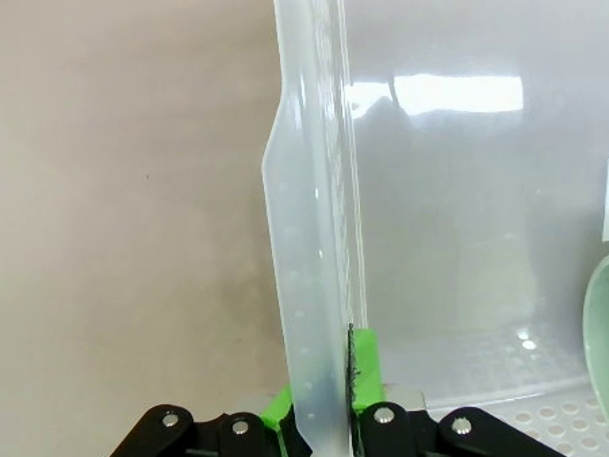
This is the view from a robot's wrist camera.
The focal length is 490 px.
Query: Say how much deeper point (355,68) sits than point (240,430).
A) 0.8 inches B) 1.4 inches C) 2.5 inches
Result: C
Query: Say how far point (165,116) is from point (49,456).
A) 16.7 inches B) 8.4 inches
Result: B
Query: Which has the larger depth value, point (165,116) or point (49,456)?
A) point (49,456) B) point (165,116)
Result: A
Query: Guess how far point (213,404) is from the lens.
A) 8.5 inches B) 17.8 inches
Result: A
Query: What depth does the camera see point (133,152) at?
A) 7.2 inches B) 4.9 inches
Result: A
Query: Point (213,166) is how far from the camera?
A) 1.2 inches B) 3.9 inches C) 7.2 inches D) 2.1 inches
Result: C
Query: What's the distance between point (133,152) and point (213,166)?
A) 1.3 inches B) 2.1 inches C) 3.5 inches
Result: A
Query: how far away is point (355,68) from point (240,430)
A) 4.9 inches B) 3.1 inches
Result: A
